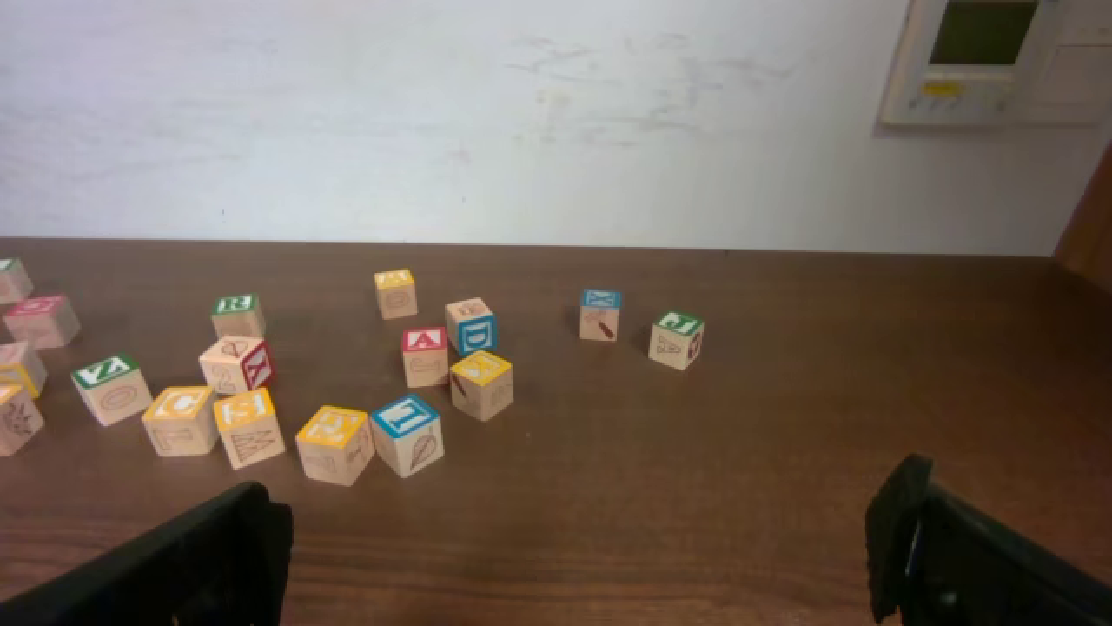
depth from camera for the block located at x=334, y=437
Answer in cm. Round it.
From the lens, the block located at x=334, y=437 is about 31 centimeters away.
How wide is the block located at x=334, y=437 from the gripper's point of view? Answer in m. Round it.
In reality, the block located at x=334, y=437 is 0.04 meters wide.
